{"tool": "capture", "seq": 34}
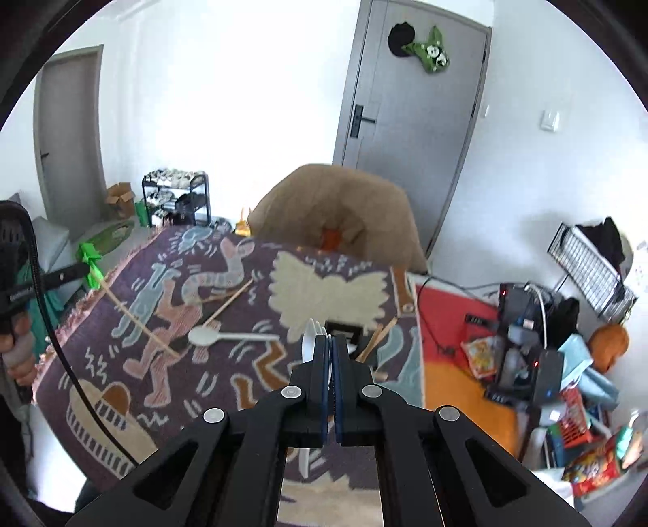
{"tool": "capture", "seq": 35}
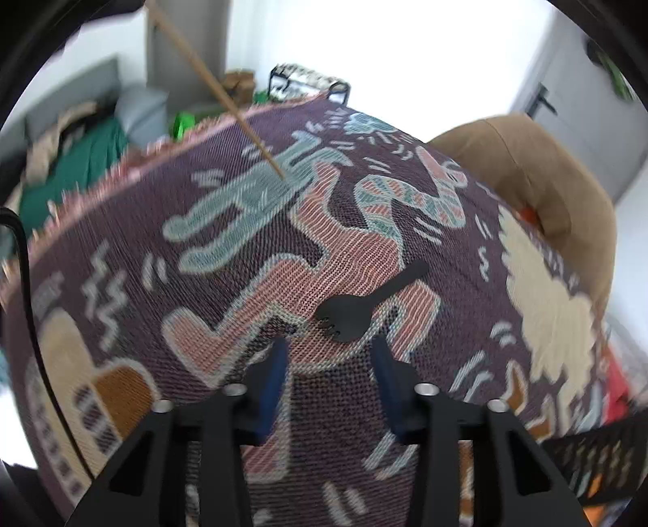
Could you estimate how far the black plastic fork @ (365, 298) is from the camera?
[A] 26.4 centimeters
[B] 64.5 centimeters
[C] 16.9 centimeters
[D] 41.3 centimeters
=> C
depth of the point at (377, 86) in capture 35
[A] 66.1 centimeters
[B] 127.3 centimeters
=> B
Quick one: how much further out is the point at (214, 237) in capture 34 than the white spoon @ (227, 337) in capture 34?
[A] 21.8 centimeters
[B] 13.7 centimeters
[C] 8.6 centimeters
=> A
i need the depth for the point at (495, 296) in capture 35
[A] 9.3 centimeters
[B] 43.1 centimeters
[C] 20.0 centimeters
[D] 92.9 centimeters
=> C
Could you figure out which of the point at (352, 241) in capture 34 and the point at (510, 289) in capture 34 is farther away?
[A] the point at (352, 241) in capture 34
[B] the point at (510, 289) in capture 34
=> A
